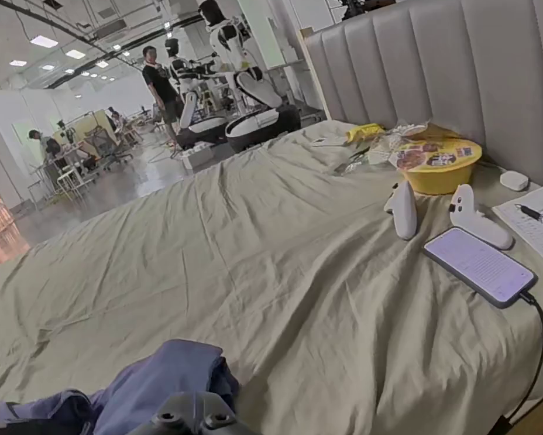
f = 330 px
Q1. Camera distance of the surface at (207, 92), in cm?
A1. 416.2 centimetres

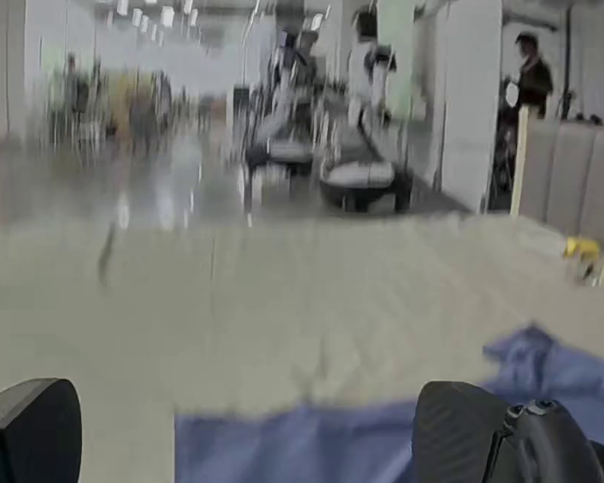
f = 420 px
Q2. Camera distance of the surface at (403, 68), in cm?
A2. 406.5 centimetres

